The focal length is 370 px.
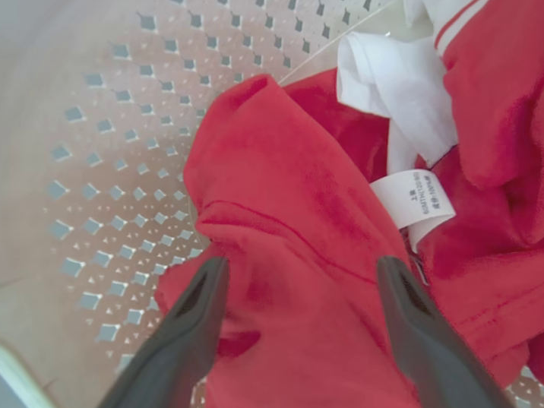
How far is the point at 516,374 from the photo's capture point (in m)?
0.136

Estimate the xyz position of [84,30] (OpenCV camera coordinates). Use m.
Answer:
(-0.048, -0.045, 0.100)

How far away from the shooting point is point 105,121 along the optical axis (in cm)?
13.1

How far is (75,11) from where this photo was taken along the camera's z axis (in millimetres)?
94

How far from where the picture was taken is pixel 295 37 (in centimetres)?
16.8

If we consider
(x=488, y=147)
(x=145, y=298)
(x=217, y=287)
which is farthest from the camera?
(x=145, y=298)

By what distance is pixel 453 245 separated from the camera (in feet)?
0.485

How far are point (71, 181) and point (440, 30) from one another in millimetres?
143

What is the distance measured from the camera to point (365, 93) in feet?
0.543

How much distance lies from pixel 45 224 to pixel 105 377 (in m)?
0.050

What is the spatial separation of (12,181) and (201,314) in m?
0.067

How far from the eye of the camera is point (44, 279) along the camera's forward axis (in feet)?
0.369

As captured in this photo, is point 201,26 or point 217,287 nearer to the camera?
point 217,287

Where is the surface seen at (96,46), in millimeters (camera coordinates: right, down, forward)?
(-48, -43, 108)

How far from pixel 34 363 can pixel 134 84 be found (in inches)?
3.48

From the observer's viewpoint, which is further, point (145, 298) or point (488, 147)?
point (145, 298)

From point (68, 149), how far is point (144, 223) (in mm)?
44

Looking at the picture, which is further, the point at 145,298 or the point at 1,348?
the point at 145,298

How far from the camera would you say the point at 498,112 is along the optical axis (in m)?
0.110

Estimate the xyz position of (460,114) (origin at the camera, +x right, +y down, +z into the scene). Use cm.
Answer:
(6.6, -3.2, 12.6)

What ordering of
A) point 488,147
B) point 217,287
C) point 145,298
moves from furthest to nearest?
point 145,298, point 488,147, point 217,287

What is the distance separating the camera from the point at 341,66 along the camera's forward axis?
0.167 meters

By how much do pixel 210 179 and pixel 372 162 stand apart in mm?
80
